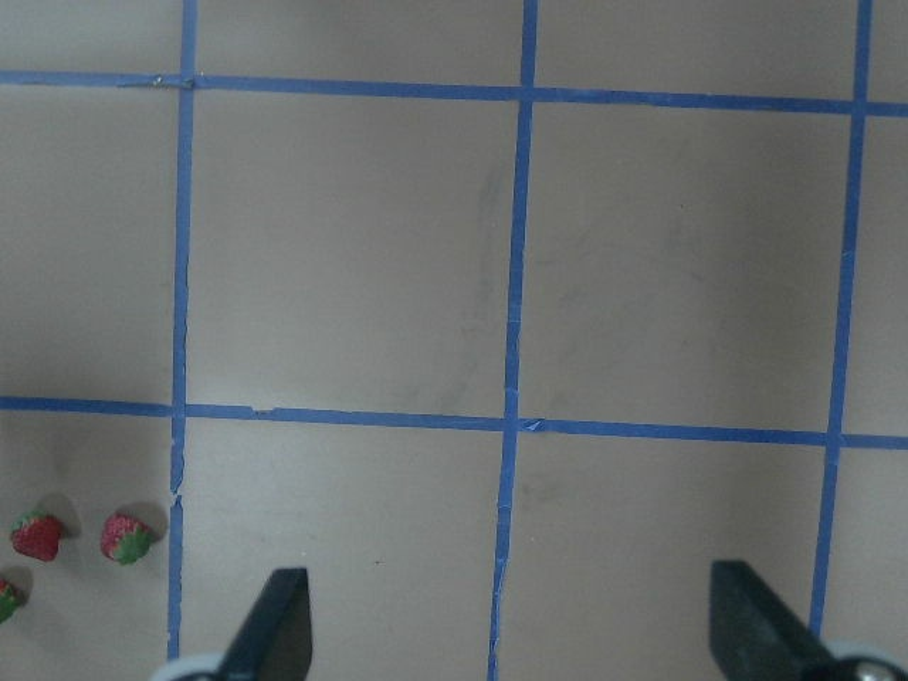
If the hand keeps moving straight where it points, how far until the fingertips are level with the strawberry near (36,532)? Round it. About 29 centimeters
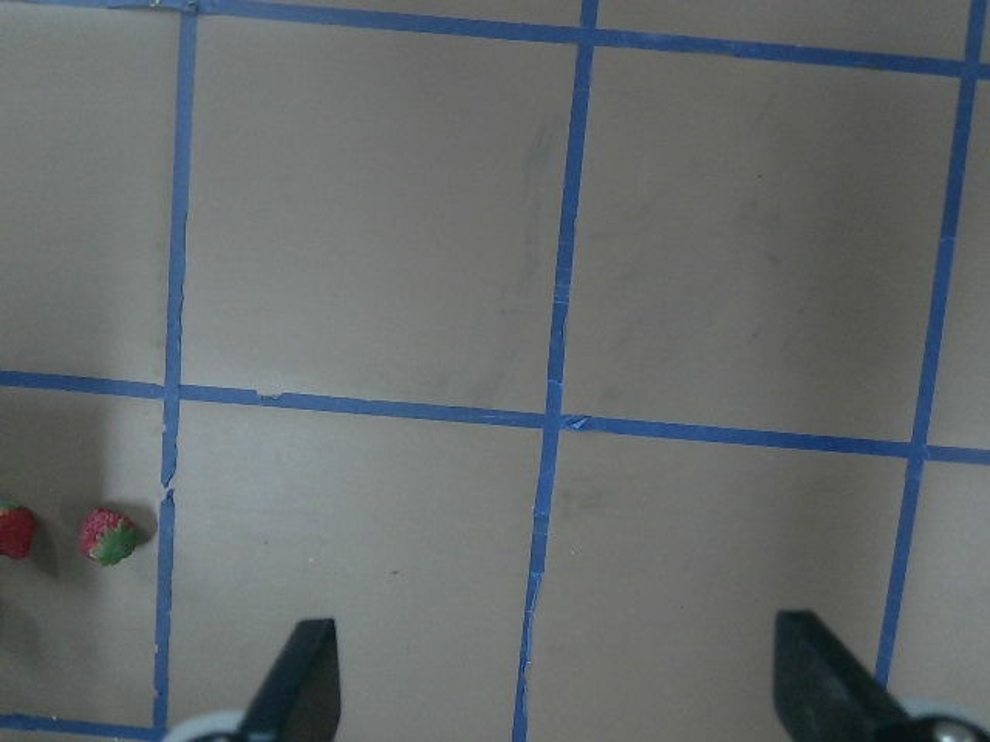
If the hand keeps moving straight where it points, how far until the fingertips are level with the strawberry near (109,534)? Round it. About 28 centimeters
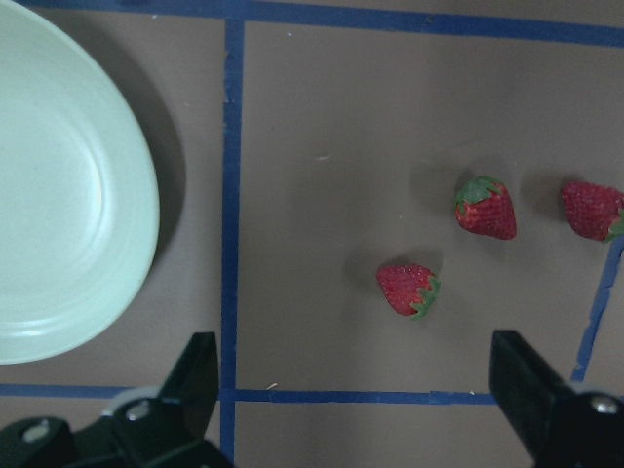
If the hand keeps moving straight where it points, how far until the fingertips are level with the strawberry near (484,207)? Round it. About 9 centimeters
